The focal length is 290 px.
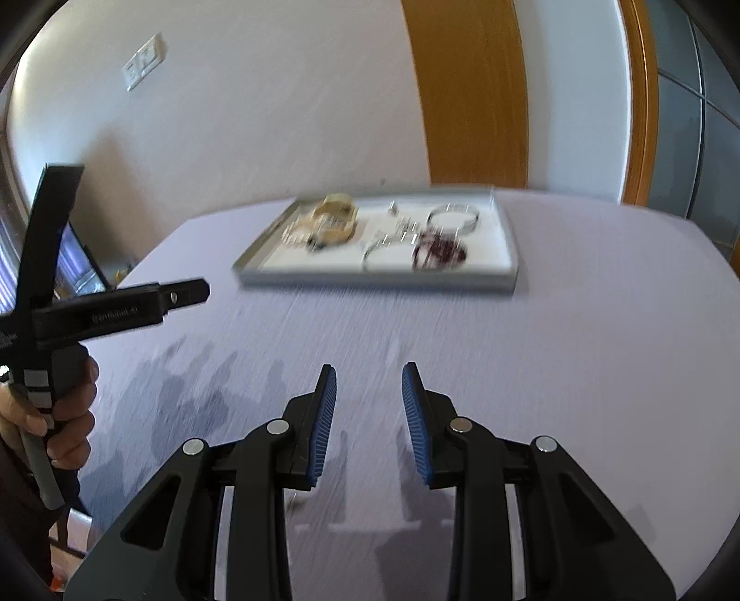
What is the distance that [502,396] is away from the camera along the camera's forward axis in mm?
167

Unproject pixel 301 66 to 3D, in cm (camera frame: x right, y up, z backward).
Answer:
(-11.1, 39.0, -34.2)

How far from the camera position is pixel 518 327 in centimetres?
20.5

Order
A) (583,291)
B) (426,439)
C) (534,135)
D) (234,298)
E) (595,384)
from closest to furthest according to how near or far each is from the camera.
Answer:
(426,439) → (595,384) → (583,291) → (234,298) → (534,135)

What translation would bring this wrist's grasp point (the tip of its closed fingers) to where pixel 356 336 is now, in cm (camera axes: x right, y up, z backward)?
(-1.1, 0.8, -10.2)

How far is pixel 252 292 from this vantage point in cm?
30.4

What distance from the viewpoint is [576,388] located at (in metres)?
0.154

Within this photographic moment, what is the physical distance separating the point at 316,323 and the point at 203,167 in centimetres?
54.1

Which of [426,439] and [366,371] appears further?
[366,371]

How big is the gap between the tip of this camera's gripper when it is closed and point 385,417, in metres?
0.061

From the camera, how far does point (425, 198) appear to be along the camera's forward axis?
377 mm

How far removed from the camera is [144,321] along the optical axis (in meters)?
0.123

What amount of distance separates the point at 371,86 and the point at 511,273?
361mm

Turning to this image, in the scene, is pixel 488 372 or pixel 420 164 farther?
pixel 420 164

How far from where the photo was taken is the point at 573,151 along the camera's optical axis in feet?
1.052

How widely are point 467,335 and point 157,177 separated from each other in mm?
831

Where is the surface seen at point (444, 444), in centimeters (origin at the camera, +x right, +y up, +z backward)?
(2.2, -4.1, -7.2)

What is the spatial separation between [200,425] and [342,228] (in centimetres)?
25.9

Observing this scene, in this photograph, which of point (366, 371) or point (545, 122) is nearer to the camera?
point (366, 371)

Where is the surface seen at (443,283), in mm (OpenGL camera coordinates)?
(65, 16, -241)

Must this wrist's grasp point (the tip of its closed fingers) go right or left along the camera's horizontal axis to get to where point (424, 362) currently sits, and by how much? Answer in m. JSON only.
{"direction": "right", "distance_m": 0.039}

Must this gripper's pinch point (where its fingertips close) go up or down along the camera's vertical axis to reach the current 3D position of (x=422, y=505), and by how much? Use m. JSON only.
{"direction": "down", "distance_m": 0.078}

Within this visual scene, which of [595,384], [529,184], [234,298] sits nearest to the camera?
[595,384]

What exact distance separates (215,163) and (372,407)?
0.604m

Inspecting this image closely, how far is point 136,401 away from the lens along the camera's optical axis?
21.0 centimetres

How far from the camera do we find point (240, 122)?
434 millimetres

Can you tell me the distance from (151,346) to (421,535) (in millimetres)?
337
